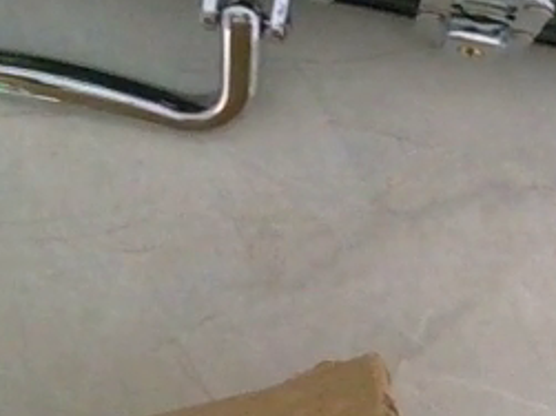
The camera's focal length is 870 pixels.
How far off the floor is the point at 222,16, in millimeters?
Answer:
Its height is 29 millimeters.
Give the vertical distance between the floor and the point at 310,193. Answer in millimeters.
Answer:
Its height is 0 millimeters.
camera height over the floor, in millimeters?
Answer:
It's 220 millimeters up.
